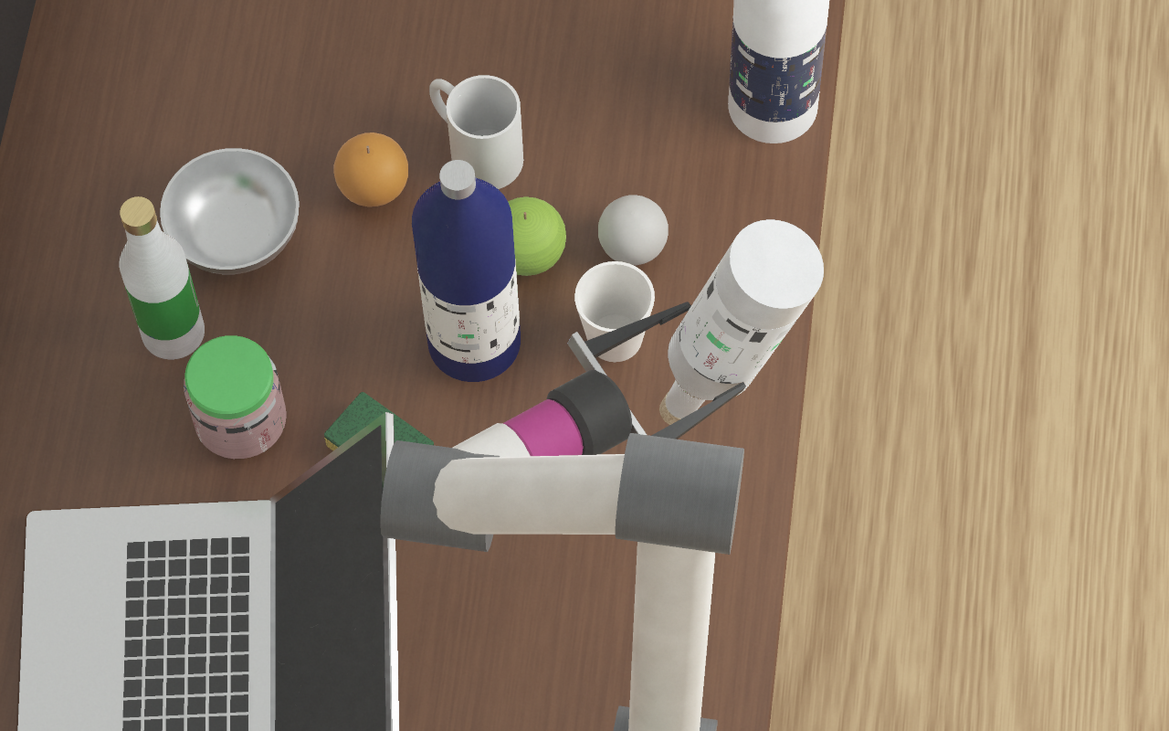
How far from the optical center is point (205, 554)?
8.890 feet

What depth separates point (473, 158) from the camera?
2837mm

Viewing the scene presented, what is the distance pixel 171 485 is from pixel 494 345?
1.068 feet

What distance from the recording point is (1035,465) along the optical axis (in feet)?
11.647

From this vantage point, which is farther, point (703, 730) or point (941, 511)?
point (941, 511)

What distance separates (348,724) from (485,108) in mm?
667

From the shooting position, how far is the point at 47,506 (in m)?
2.747

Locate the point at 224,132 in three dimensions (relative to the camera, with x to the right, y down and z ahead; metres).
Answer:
(-0.353, -0.228, 2.922)

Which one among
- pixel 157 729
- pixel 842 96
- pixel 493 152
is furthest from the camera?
pixel 842 96

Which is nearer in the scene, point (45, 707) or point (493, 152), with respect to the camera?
point (45, 707)

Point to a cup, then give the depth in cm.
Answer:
(614, 303), 280.8 cm

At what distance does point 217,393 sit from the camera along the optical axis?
8.817 feet

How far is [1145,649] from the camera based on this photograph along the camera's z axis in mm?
3445

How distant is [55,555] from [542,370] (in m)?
0.481

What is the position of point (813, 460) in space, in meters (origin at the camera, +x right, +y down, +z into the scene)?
(0.273, 0.113, 3.557)

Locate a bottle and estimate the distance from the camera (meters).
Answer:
(159, 284), 2.685 meters

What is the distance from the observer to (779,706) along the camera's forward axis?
3.420 m

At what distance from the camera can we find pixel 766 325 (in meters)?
2.331

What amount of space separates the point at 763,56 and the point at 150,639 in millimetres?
775
